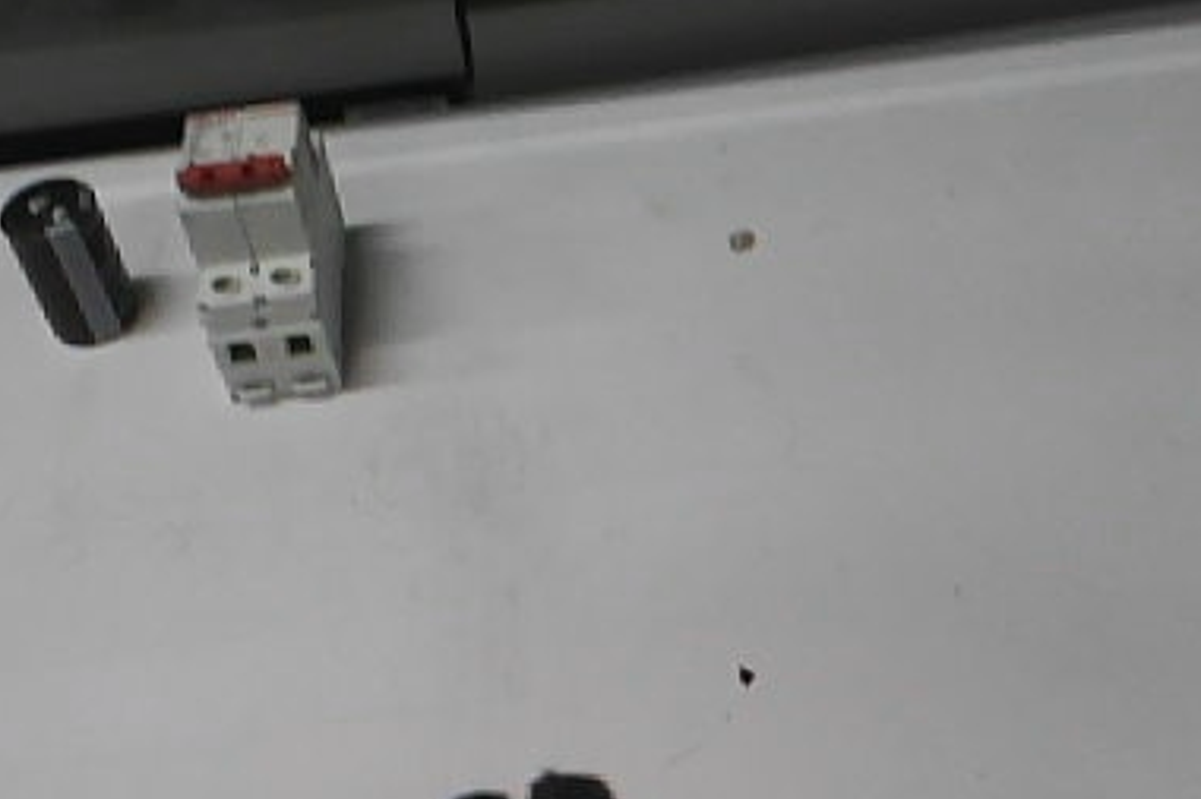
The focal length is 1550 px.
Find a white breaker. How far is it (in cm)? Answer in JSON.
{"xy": [260, 213], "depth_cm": 44.3}
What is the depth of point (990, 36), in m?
0.554
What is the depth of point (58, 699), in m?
0.415
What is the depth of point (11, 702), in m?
0.416
